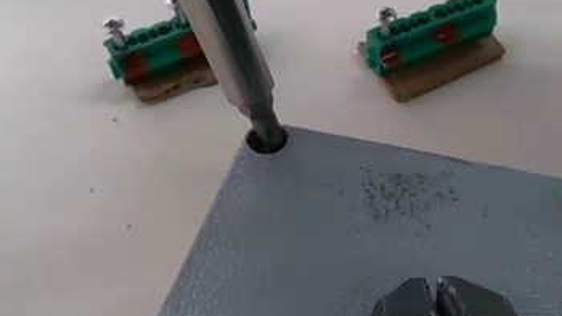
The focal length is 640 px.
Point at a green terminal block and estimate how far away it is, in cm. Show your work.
Pixel: (466, 18)
Endpoints: (365, 56), (495, 5)
Apparent size = sqrt((495 - 365)^2 + (56 - 5)^2) = 140 px
Actual size: about 4.6 cm
Distance from the camera = focal length * actual size / apparent size = 640 * 4.6 / 140 = 21.0 cm
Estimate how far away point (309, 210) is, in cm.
11.2
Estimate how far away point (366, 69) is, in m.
0.213
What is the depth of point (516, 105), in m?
0.209
